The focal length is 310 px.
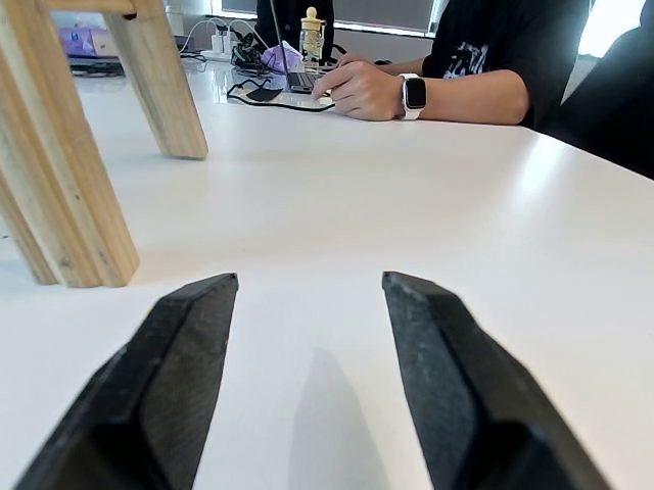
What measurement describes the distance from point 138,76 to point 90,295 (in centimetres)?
18.1

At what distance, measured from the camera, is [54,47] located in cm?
11.2

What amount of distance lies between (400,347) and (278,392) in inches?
1.82

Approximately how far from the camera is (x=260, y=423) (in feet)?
0.318

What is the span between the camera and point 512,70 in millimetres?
536

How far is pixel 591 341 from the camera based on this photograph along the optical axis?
0.143m

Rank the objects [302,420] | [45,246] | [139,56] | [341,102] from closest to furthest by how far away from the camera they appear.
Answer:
[302,420]
[45,246]
[139,56]
[341,102]

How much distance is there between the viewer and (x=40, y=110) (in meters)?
0.111

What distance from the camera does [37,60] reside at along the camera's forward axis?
0.106 meters

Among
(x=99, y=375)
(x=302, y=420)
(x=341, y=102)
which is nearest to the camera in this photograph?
(x=99, y=375)

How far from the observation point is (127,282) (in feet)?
0.483

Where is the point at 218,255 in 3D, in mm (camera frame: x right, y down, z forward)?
(-55, -4, 169)

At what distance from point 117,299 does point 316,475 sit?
0.111m

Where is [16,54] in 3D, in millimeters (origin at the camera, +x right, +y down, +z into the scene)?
(-103, -71, 101)

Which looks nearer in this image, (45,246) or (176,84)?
(45,246)

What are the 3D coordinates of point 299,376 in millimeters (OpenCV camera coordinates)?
(-7, 41, 112)

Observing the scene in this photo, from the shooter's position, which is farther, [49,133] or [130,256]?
[130,256]

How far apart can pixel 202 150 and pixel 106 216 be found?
0.162m

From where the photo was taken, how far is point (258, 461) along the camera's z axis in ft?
0.287

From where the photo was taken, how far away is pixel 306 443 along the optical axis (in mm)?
93

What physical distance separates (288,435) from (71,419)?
0.058m

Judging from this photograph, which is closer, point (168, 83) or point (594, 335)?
point (594, 335)
